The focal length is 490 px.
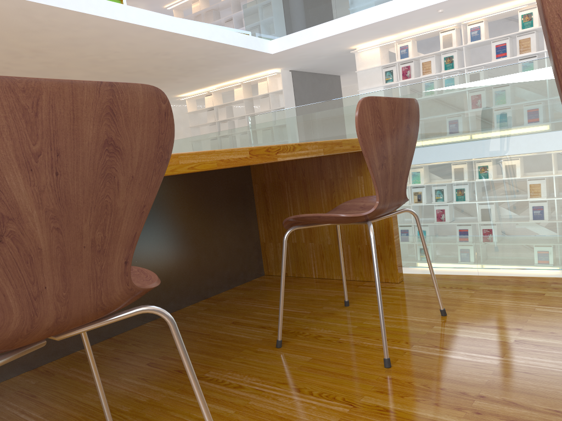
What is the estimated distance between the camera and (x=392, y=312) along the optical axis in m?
1.66

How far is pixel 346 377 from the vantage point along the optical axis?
4.01 feet

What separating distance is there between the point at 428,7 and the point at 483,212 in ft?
17.9

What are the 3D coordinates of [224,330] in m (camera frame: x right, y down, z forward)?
(-0.20, 0.42, 1.70)

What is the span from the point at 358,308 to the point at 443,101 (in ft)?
2.90

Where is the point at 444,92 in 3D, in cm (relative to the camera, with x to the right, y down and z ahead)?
(64, -46, 191)

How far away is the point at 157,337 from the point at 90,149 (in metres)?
1.22

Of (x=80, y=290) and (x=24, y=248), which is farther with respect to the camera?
(x=80, y=290)

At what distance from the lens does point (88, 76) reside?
8614 millimetres

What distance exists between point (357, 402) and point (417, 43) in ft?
33.0

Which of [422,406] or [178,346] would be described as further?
[422,406]

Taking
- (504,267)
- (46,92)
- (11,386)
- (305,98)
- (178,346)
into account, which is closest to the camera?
(46,92)

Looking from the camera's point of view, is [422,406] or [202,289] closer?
[422,406]

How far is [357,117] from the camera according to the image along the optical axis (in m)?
1.20

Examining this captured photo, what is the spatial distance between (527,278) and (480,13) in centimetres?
653

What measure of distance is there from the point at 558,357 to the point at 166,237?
4.64 ft

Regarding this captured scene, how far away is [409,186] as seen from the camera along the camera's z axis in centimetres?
205

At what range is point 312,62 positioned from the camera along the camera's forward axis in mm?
9233

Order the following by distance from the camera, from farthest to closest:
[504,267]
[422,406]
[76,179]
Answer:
[504,267] → [422,406] → [76,179]

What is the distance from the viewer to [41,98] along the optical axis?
572mm

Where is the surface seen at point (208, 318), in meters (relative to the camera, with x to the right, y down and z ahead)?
(-0.27, 0.41, 1.85)

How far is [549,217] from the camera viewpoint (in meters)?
1.78

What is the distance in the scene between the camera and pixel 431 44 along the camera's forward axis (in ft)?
32.1
